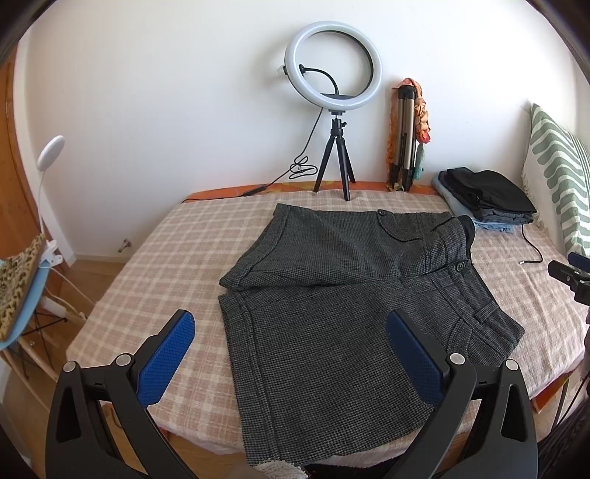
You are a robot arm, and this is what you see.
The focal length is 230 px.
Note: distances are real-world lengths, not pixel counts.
point (x=153, y=108) / point (x=282, y=390) distance = 82.1 cm
extra depth of point (x=182, y=274) over point (x=409, y=289) = 10.9 cm
true distance point (x=409, y=289) to point (x=249, y=352) = 23.7 cm
point (x=249, y=352) camera depth = 25.7 cm
further back: point (x=111, y=294) or point (x=153, y=108) = point (x=153, y=108)
